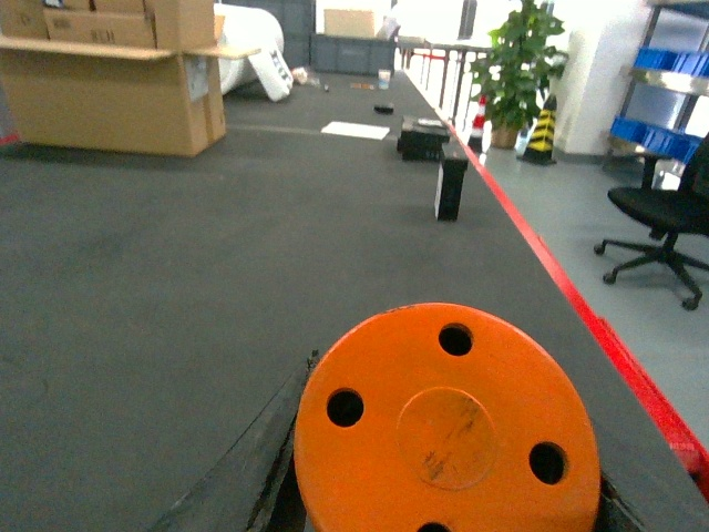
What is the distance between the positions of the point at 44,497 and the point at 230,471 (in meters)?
0.412

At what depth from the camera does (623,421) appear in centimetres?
47.4

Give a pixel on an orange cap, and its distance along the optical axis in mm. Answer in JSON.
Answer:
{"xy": [444, 428], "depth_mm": 67}

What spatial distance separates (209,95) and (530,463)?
1336mm

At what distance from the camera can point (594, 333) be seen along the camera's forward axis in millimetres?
616

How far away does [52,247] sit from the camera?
71.1 centimetres

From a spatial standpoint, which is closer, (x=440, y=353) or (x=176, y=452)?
(x=440, y=353)

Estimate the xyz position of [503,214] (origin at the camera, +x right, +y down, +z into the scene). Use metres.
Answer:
(0.304, -0.134, 0.958)

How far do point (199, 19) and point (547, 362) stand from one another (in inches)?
51.01

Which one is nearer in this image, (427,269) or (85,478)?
(85,478)

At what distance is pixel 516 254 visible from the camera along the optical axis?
2.645 feet

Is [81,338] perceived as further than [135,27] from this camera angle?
No

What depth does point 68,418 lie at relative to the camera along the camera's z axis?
0.429m

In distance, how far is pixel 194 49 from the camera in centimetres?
107.5

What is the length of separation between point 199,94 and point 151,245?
587mm

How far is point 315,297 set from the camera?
63.7 centimetres

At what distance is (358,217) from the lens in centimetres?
89.6

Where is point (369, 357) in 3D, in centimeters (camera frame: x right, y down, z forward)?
(0.1, 1.3, 7.1)
